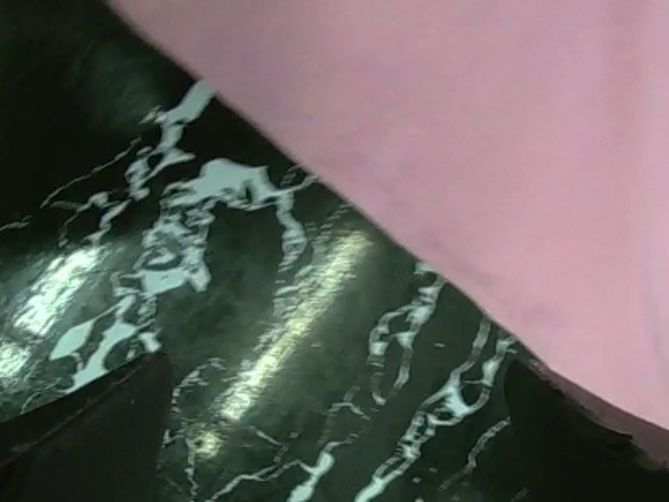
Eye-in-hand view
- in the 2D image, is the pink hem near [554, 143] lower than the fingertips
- no
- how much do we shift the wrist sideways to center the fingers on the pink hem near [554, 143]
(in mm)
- right: 79 mm
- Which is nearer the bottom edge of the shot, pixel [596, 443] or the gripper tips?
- pixel [596, 443]
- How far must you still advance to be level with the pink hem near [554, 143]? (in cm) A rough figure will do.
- 11 cm
